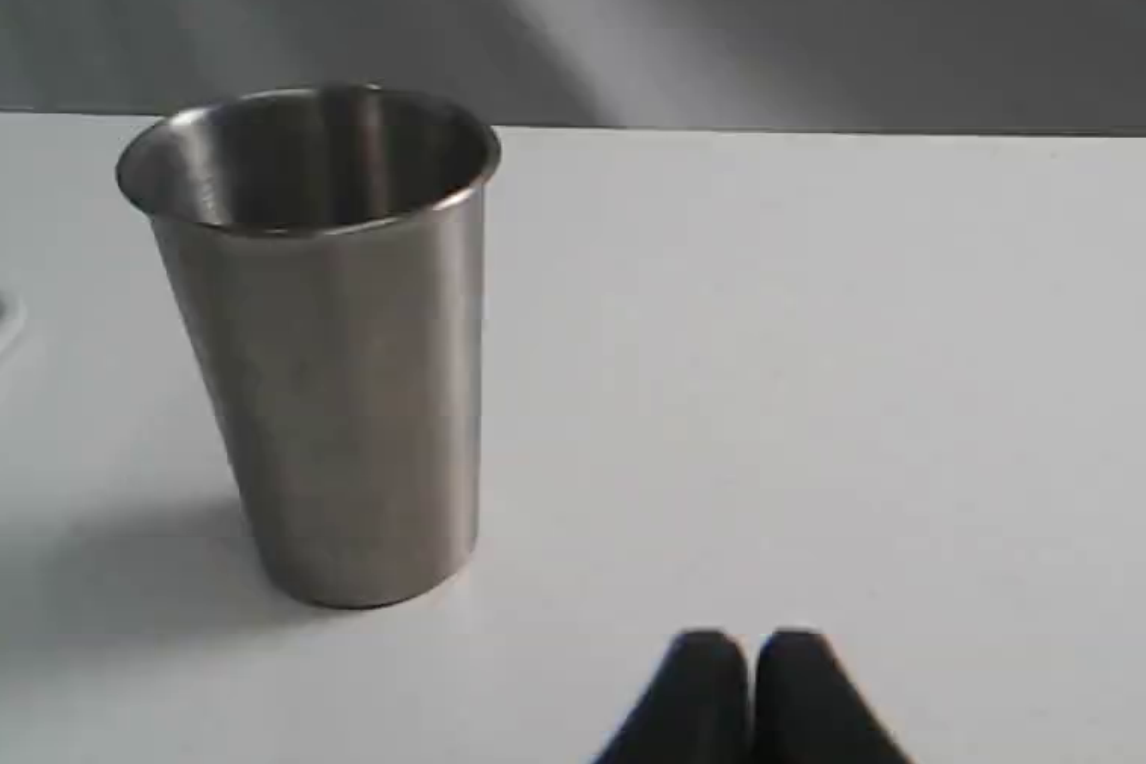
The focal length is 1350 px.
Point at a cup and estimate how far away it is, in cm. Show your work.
Pixel: (308, 191)
Opposite edges: (281, 91), (461, 565)
Apparent span = √((461 − 281)² + (565 − 91)²) = 507 px
Actual span ≈ 13.8 cm
Depth = focal length × actual span / apparent span = 1350 × 13.8 / 507 = 36.7 cm
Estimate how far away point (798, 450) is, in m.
0.46
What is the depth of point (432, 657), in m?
0.36
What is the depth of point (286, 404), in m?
0.33
